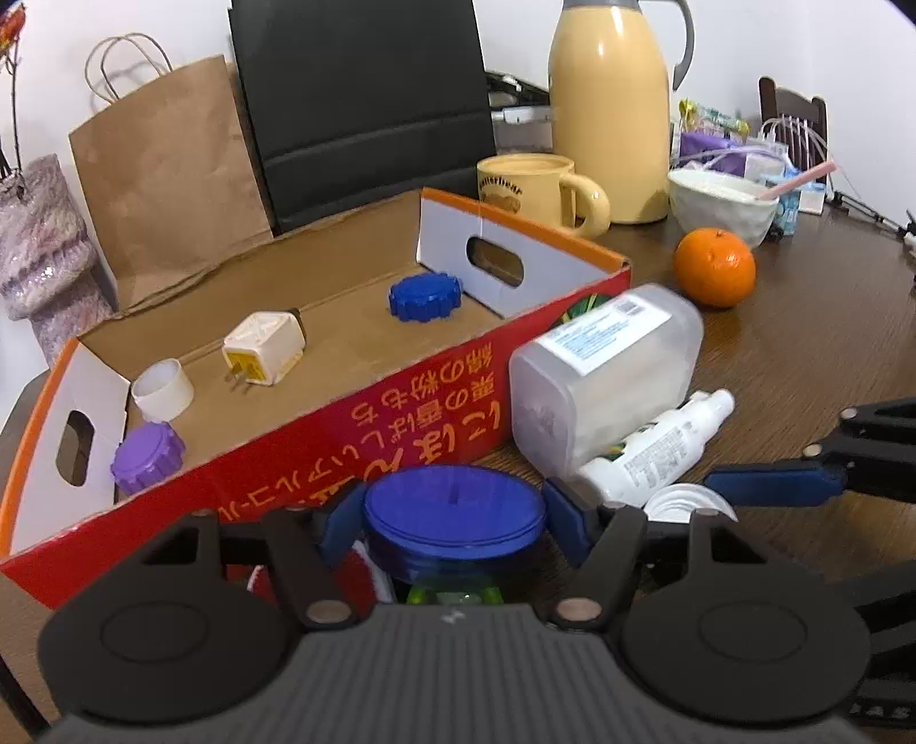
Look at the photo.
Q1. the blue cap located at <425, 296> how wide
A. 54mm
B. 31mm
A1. A

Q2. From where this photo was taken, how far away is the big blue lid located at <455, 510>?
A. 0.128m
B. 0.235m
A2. A

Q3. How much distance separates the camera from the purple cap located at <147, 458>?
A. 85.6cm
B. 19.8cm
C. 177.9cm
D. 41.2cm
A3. B

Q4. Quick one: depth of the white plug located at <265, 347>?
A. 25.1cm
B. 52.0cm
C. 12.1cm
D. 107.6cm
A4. A

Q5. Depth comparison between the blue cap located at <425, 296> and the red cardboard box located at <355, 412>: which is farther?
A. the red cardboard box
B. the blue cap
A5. B

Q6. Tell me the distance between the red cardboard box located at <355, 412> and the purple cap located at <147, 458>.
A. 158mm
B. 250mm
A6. A

